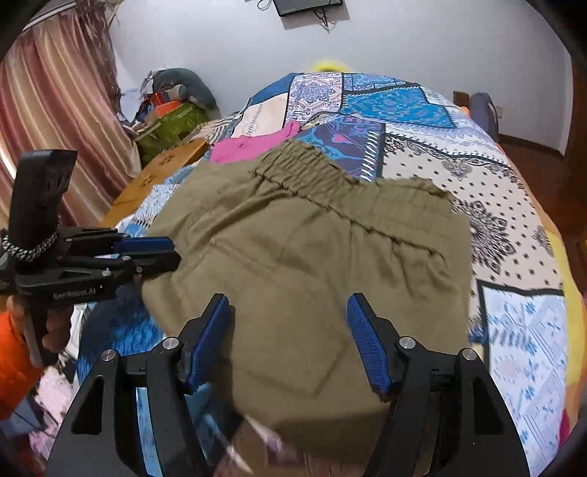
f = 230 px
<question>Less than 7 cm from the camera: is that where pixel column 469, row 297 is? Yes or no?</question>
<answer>No.</answer>
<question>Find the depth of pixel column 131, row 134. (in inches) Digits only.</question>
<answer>51.7</answer>
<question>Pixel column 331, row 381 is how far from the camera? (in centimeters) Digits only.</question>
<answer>8.8</answer>
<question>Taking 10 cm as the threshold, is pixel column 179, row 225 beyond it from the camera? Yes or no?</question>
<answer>Yes.</answer>
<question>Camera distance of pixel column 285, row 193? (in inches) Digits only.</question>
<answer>6.5</answer>
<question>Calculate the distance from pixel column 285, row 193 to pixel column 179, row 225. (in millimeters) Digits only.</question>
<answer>107</answer>
